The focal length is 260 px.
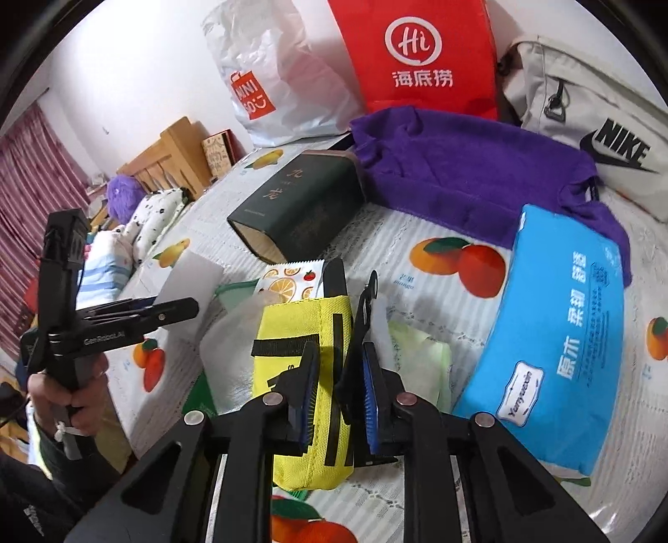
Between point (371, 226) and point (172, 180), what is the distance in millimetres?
1262

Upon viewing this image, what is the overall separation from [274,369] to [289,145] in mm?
445

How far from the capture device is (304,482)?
0.092 m

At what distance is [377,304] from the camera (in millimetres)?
147

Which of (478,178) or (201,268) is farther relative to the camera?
(478,178)

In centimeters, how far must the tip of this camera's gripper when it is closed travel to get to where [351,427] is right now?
3.8

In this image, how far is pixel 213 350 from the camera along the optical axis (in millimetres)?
184

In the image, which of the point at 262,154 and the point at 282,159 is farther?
the point at 262,154

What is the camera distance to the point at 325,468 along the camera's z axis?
95 mm

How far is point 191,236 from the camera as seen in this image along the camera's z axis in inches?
13.96

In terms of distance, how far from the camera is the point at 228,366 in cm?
17.5

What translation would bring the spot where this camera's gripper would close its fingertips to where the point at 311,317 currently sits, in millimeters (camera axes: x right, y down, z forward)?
(-17, -18, 12)

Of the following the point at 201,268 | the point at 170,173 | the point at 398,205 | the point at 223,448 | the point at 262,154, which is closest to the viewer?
the point at 223,448

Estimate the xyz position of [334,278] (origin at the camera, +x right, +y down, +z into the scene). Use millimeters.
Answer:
(-4, -4, 173)

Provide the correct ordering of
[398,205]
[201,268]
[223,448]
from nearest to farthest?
1. [223,448]
2. [201,268]
3. [398,205]

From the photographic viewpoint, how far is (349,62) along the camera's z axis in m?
0.343

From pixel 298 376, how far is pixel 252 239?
0.167 metres

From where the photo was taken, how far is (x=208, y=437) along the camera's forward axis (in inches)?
2.40

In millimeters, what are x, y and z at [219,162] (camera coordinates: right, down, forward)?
(-427, -436, 772)

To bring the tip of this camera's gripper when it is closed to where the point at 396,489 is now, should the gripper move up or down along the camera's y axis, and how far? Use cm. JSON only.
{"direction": "down", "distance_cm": 8.6}

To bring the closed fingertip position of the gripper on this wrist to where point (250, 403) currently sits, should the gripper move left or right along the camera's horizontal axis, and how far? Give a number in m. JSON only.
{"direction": "left", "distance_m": 0.030}

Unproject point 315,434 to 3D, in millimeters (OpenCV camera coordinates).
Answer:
(-11, 67, 102)

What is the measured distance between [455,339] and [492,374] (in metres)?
0.071

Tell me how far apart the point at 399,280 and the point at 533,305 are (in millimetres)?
114

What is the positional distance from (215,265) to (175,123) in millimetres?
833

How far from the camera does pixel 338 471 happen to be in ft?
0.314

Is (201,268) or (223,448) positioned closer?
(223,448)
